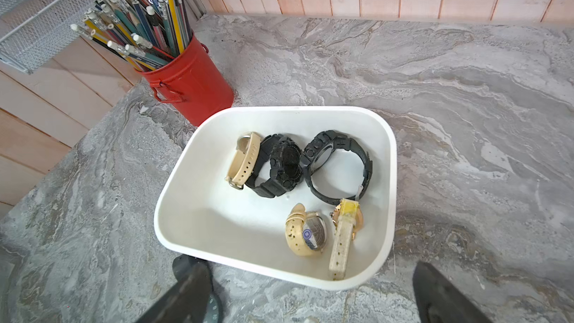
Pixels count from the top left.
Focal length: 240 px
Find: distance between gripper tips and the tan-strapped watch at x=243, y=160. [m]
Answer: 0.232 meters.
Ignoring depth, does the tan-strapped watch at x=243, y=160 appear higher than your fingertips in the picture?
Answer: Yes.
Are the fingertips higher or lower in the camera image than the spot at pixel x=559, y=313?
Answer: Higher.
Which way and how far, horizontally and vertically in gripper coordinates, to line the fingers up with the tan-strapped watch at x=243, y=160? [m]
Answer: Left: 0.093 meters / down: 0.068 meters.
